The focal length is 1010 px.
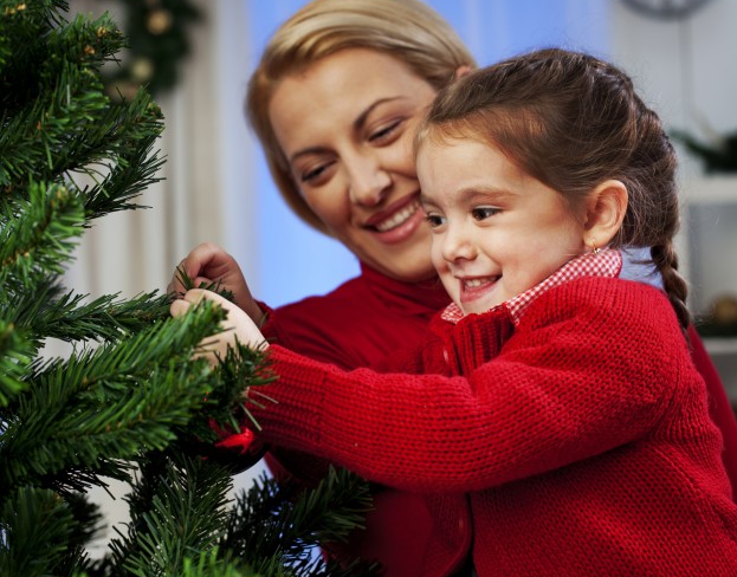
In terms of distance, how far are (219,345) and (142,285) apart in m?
3.25

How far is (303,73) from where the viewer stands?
1.30 m

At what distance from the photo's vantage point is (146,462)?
74 cm

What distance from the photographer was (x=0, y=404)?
0.55m

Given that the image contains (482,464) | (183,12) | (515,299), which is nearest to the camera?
(482,464)

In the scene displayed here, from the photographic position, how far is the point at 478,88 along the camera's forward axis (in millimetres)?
998

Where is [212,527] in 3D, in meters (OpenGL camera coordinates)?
(-0.10, -0.16, -0.66)

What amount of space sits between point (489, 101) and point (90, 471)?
52cm

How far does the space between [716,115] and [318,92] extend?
3259 millimetres

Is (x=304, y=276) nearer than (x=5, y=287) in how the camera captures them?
No

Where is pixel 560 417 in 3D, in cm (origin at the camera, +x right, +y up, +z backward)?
(14, -10, -75)

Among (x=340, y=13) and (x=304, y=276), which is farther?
(x=304, y=276)

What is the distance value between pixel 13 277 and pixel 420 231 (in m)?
0.75

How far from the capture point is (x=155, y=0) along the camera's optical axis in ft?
12.0

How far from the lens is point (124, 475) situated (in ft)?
2.25

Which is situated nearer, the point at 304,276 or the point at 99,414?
the point at 99,414

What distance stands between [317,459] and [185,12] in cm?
301

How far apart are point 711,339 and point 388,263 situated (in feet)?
8.29

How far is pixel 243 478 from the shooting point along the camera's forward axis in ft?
11.3

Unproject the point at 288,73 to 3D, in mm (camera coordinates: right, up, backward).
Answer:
(-105, 281, -1319)

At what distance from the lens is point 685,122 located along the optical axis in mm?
4117

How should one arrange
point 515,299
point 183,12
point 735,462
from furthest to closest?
point 183,12, point 735,462, point 515,299

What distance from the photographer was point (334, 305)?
1.31 meters
